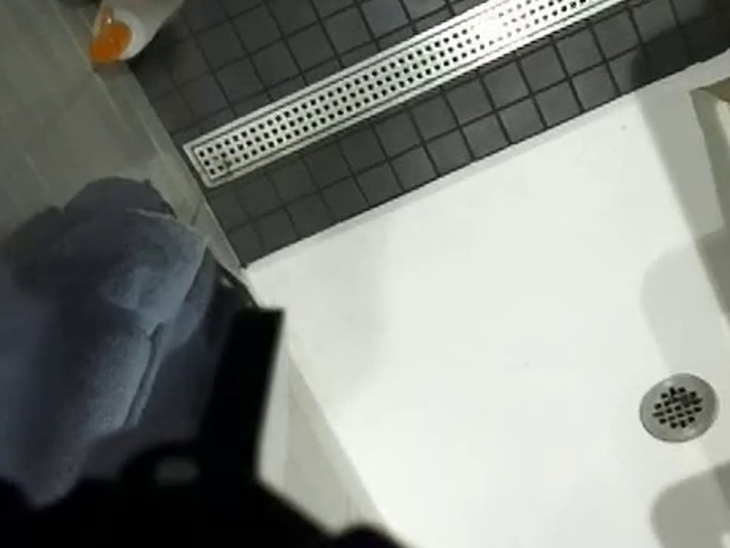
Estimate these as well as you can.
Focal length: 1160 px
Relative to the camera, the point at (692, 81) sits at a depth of 1.46 metres.
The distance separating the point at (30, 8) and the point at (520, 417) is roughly 0.89 metres.
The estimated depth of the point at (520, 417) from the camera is 1.69 metres.
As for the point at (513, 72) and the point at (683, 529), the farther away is the point at (683, 529).
